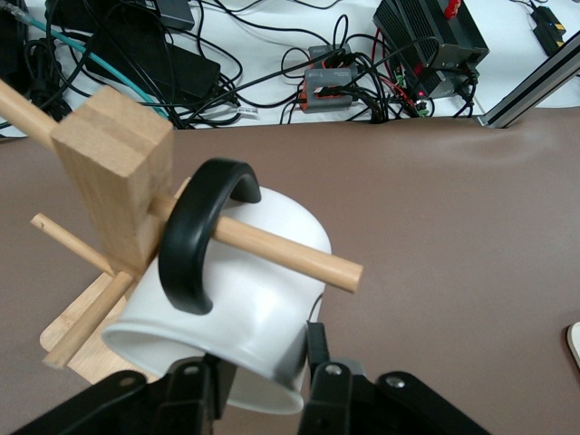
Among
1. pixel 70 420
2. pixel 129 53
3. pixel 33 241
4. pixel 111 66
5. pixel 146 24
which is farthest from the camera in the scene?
pixel 146 24

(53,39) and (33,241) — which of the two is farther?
(53,39)

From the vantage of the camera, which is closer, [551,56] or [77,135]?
[77,135]

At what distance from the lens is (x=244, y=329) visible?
0.133 metres

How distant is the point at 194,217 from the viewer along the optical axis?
0.112 m

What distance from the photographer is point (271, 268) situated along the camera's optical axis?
14.6 centimetres

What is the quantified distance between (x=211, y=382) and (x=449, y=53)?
0.717 meters

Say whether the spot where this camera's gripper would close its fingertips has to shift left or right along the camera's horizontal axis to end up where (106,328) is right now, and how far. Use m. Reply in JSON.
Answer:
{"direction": "left", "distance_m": 0.068}

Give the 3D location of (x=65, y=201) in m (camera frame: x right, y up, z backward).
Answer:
(-0.275, 0.024, -0.422)

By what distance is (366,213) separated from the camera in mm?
551

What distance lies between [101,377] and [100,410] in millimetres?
313

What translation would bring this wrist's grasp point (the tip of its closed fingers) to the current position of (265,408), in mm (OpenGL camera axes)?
(-4, -37, -21)

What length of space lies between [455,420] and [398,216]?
1.631ft

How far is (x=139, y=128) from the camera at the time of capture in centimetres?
10.7

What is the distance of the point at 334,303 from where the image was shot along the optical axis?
18.58 inches

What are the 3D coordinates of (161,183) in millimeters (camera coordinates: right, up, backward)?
(-48, 14, -129)

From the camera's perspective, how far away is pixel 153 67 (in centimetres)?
51.2

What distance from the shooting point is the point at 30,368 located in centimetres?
34.6

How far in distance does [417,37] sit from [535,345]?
0.581 meters

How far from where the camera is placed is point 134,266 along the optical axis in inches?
6.87

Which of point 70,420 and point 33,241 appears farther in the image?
point 33,241

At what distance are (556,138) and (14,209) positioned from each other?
1.028m

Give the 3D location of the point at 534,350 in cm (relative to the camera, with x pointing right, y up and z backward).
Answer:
(37.2, -19.8, -53.6)

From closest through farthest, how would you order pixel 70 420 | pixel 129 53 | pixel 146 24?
1. pixel 70 420
2. pixel 129 53
3. pixel 146 24

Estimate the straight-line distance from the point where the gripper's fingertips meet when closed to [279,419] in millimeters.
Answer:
280

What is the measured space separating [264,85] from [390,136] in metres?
0.243

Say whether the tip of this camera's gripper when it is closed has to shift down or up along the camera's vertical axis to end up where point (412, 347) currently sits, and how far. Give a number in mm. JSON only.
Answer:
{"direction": "down", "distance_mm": 110}
